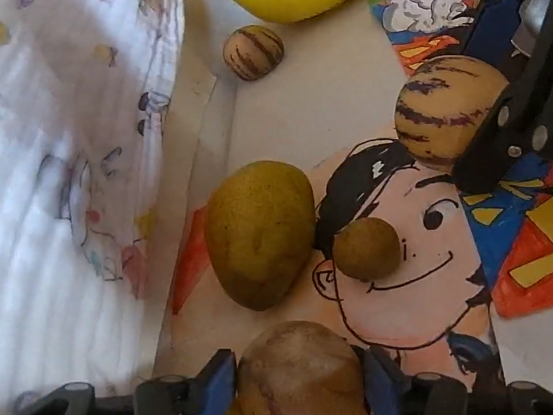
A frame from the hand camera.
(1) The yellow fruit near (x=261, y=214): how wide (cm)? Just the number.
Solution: 5.1
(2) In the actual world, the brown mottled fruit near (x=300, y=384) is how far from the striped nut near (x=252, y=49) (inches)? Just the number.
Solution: 11.6
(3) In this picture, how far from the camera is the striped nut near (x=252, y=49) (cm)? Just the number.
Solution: 33.7
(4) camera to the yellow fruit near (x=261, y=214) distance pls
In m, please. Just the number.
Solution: 0.190
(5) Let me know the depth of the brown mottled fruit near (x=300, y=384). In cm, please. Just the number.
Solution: 13.9
